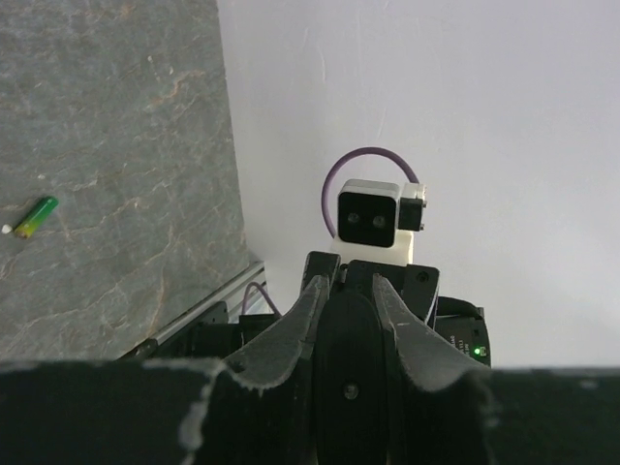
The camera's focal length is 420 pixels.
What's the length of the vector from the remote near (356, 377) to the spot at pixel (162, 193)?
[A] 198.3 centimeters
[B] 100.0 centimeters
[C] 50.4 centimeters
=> C
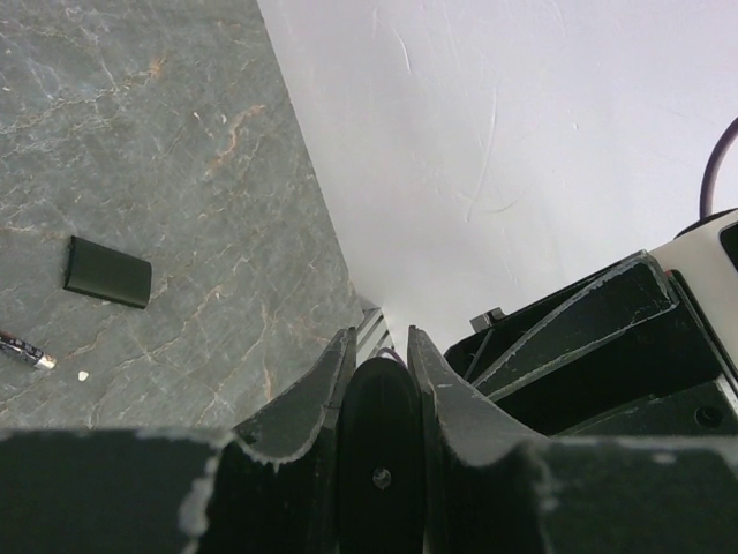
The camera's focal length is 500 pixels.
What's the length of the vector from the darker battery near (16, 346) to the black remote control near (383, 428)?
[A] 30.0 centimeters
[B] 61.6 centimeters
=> A
